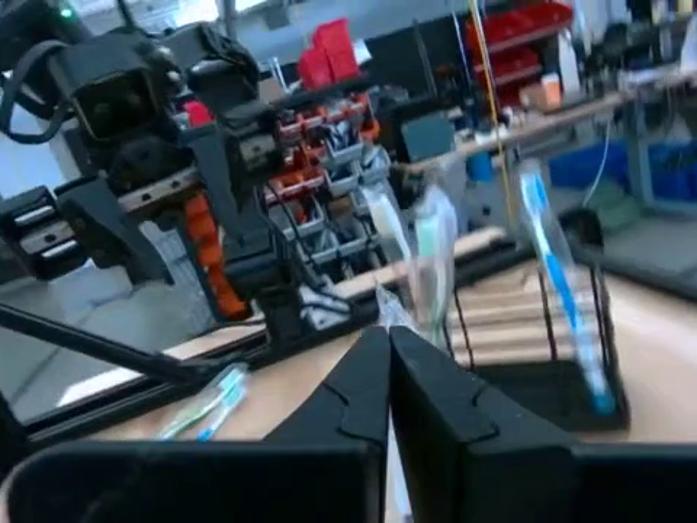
Judging by eye, the point at x=320, y=173 is 2.1 m from the camera.
Seen from the camera, the point at x=16, y=163 lies at a depth of 4.1 m.
Judging by eye, the point at x=623, y=193 is 2.8 m from the camera.
The extra depth of the point at x=302, y=32 over the point at x=195, y=259 is 1.8 m.
Looking through the camera, the point at x=617, y=96 is about 2.3 m away.
From the viewpoint of this photo, the point at x=674, y=160 is 2.8 m away.
Taking depth into account, the point at x=674, y=160 and the point at x=195, y=259 are 2.9 m apart.
